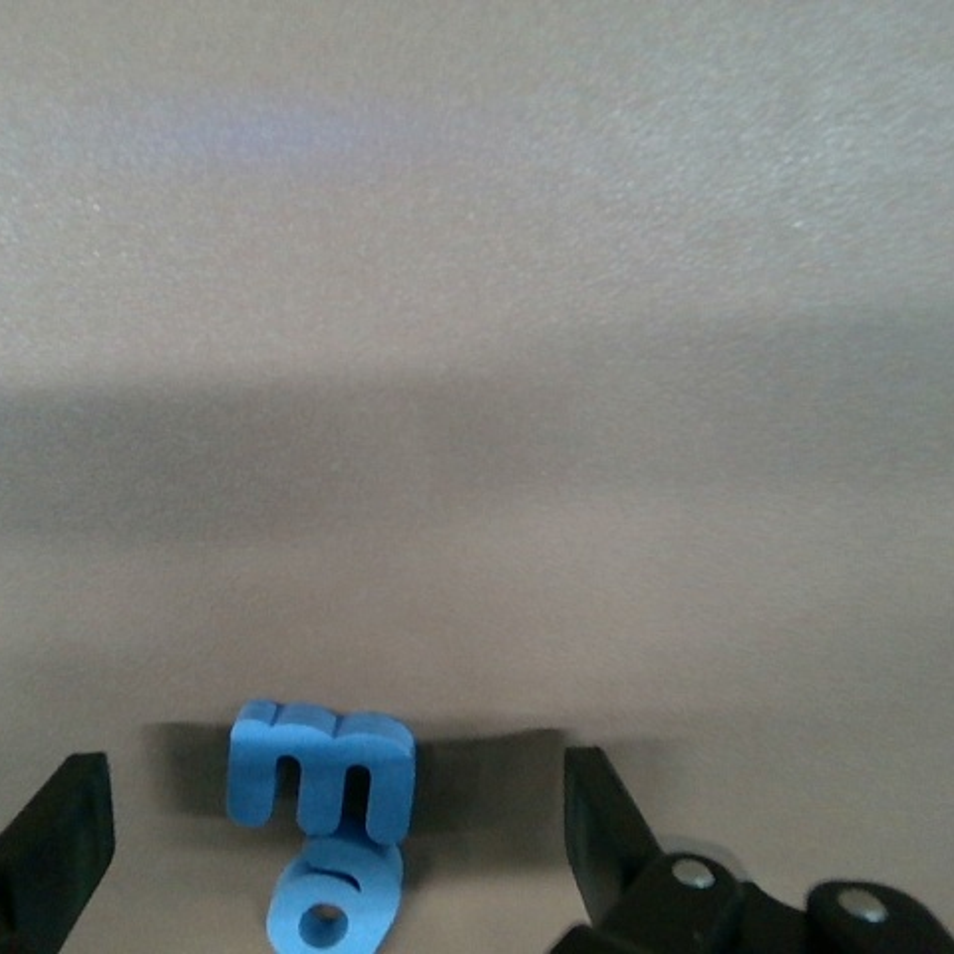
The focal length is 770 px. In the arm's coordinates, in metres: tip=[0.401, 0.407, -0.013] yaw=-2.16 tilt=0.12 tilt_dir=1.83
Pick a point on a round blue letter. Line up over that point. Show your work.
Round blue letter: pixel (338, 899)
Going straight down, the gripper lands at: (339, 760)
Gap right in the image ≈ 0.002 m
Gap up in the image ≈ -0.021 m
Image right, in the arm's axes = (cos(yaw), sin(yaw)) = (cos(-2.16), sin(-2.16)) = (-0.556, -0.831)
Image up, in the arm's axes = (-sin(yaw), cos(yaw)) = (0.831, -0.556)
Move = gap right × image right + gap up × image up = 0.002 × (-0.556, -0.831) + (-0.021) × (0.831, -0.556) = (-0.019, 0.010) m
Goal = tip + move = (0.401, 0.407) + (-0.019, 0.010) = (0.382, 0.417) m
Length of the move = √((-0.019)² + 0.010²) = 0.021 m
Lined up to begin with (within 0.02 m)? 0.021 ≥ 0.02, so no
